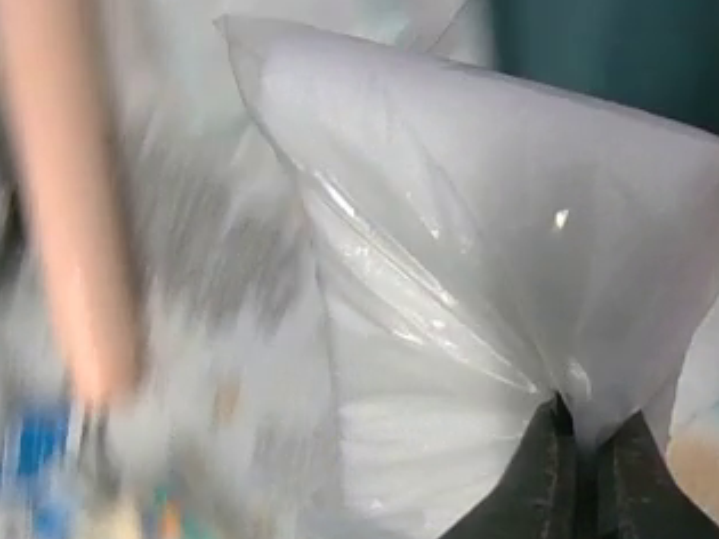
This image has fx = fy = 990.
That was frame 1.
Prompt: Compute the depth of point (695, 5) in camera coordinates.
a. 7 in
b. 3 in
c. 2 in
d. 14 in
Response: d.

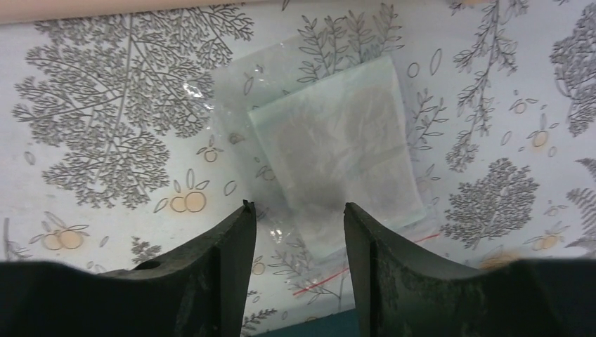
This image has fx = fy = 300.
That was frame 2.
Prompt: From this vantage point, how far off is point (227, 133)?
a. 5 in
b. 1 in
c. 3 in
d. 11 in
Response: a.

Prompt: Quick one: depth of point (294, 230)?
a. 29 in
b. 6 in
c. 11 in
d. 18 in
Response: b.

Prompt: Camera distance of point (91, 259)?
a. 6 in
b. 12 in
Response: a.

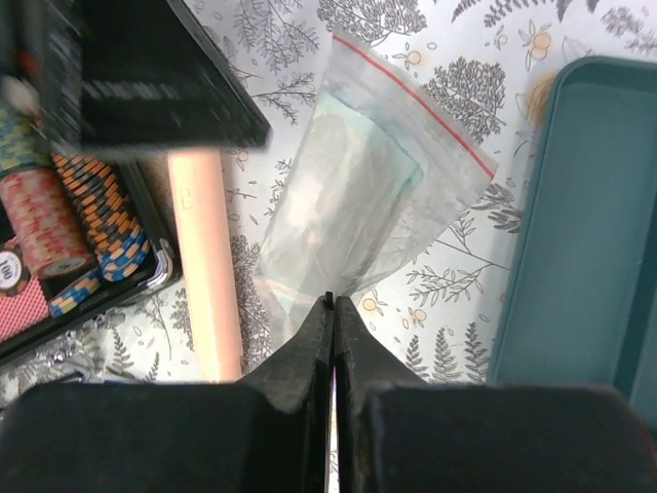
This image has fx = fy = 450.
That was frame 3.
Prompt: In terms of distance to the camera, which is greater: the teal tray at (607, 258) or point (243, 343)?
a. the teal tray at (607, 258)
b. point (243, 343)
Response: b.

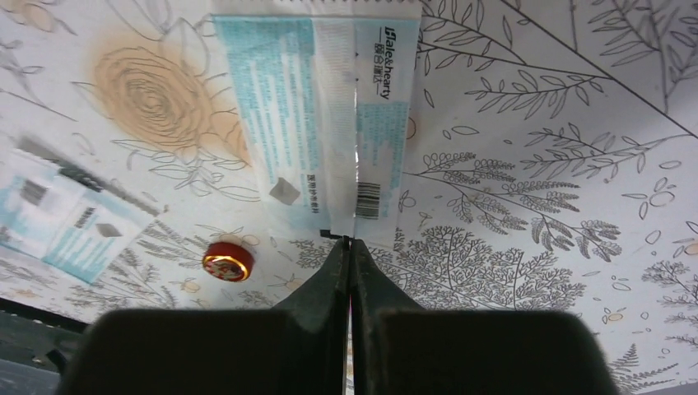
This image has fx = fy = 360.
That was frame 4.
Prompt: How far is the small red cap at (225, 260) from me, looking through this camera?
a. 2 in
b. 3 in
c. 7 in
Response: c.

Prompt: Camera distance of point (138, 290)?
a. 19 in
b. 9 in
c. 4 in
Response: b.

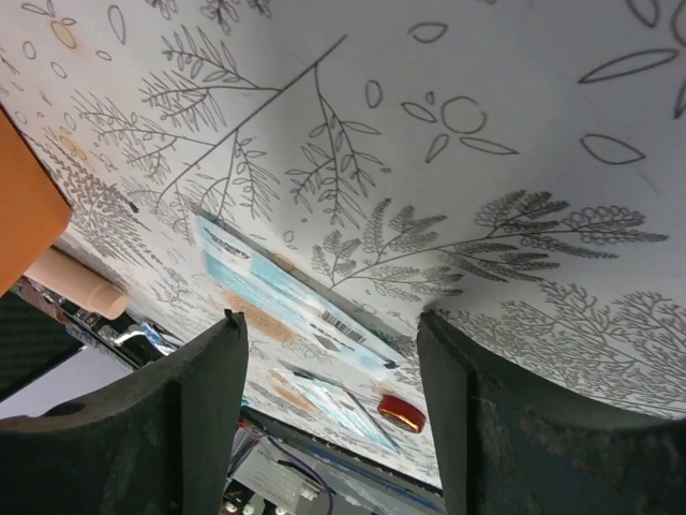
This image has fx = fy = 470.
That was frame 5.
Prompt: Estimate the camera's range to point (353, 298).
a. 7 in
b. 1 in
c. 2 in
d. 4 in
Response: a.

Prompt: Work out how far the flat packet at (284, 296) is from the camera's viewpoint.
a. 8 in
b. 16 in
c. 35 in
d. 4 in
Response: a.

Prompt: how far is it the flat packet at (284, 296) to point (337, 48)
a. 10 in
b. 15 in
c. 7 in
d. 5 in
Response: d.

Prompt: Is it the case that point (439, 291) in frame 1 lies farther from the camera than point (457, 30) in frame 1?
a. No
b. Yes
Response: a.

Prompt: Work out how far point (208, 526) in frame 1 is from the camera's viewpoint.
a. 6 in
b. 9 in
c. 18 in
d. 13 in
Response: c.

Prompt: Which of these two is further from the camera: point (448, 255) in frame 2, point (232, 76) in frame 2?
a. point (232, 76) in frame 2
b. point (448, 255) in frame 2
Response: b.

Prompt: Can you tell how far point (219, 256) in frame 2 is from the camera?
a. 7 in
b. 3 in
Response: b.

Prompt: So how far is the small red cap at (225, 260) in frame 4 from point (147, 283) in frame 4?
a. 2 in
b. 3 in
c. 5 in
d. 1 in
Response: b.

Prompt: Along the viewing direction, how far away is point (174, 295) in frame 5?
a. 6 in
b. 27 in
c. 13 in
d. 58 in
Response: c.

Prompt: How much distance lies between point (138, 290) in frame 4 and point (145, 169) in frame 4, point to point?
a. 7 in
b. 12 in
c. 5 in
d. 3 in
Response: c.

